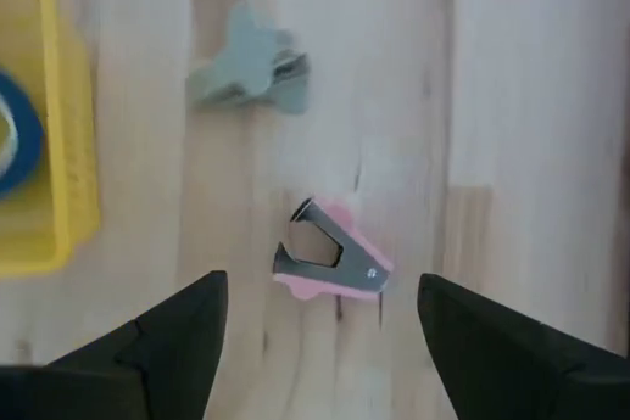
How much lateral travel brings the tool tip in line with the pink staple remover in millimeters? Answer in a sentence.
My estimate is 21 mm right.
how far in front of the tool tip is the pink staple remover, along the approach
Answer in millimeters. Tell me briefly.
64 mm in the pointing direction.
